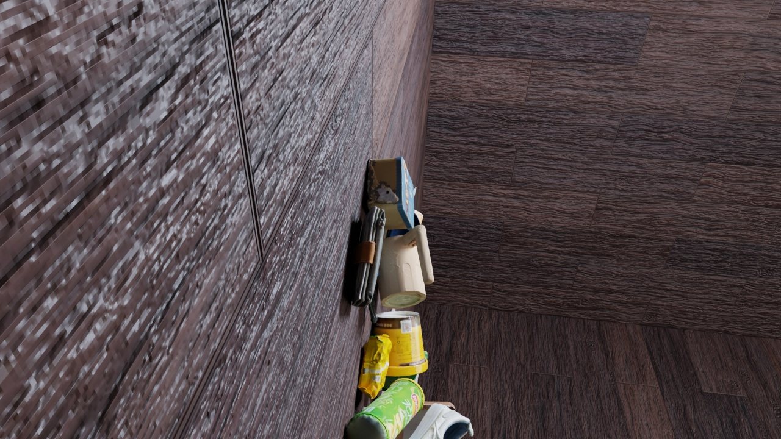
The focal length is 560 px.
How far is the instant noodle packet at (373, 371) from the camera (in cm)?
103.0
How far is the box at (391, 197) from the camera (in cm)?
92.0
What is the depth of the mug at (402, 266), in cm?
96.0
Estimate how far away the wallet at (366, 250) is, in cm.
78.3
